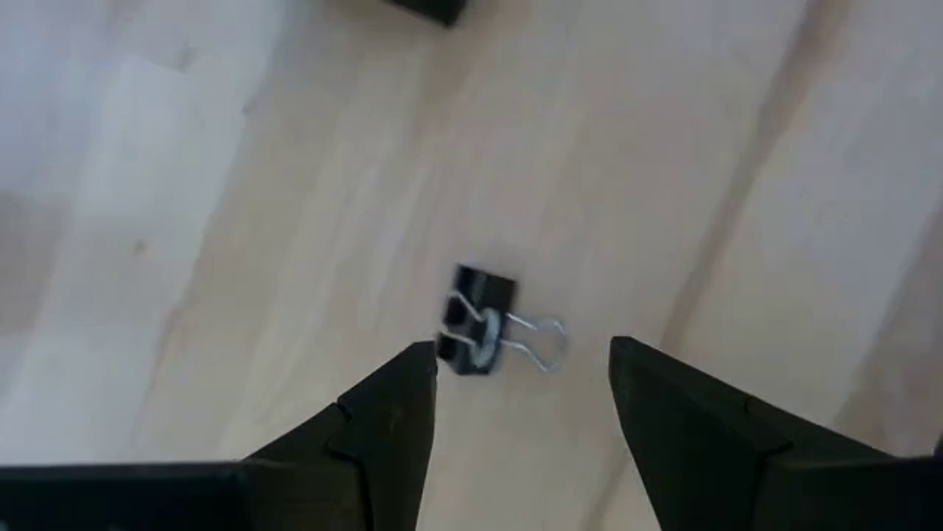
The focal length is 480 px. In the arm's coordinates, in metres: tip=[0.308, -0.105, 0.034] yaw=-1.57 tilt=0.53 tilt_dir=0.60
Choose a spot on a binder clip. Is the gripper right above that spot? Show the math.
Binder clip: pixel (479, 317)
Where the gripper would land: (551, 341)
Error right in the image ≈ -0.021 m
Error up in the image ≈ 0.007 m
Image right, in the arm's axes = (cos(yaw), sin(yaw)) = (cos(-1.57), sin(-1.57)) = (0.001, -1.000)
Image up, in the arm's axes = (-sin(yaw), cos(yaw)) = (1.000, 0.001)
Move = error right × image right + error up × image up = -0.021 × (0.001, -1.000) + 0.007 × (1.000, 0.001) = (0.007, 0.021) m
New position = tip + move = (0.308, -0.105) + (0.007, 0.021) = (0.315, -0.084) m
Distance to move = √(0.007² + 0.021²) = 0.022 m
Lined up (within 0.02 m)? 0.022 ≥ 0.02, so no
